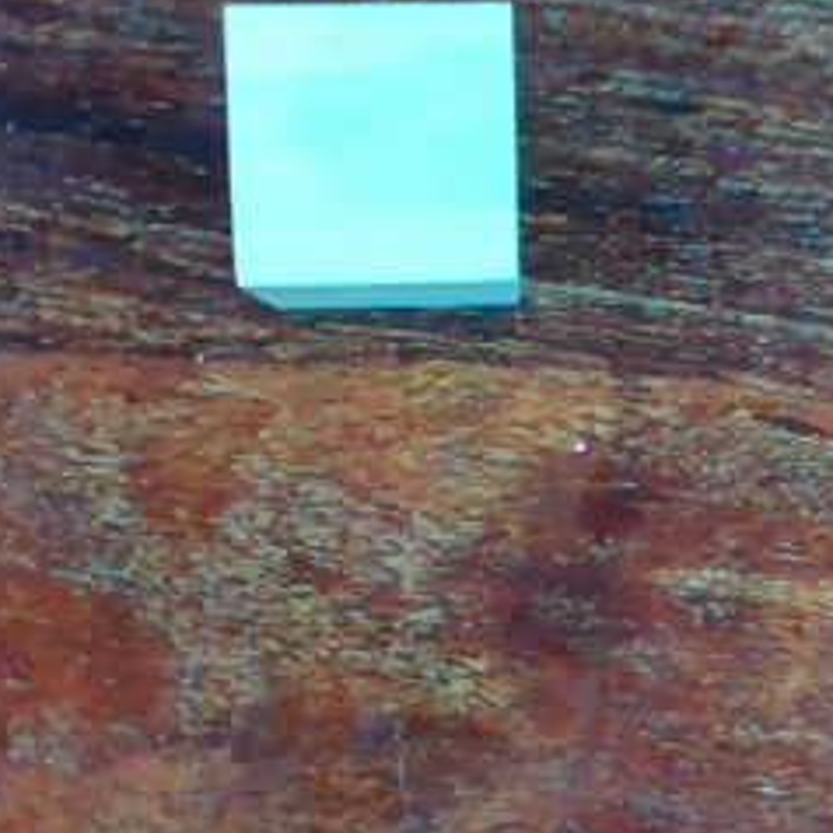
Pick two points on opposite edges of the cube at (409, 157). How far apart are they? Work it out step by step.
Real span ≈ 6.1 cm
Endpoints: (229, 157), (516, 157)
Apparent span = 516 - 229 = 287 px
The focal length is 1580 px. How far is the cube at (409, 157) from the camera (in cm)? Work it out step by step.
Distance from the camera = focal length · real span / apparent span = 1580 · 6.1 / 287 = 33.6 cm
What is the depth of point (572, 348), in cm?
40.5
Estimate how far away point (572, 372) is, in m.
0.405
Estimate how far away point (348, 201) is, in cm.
34.0
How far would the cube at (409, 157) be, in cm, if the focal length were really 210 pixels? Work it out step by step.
Distance from the camera = focal length · real span / apparent span = 210 · 6.1 / 287 = 4.5 cm
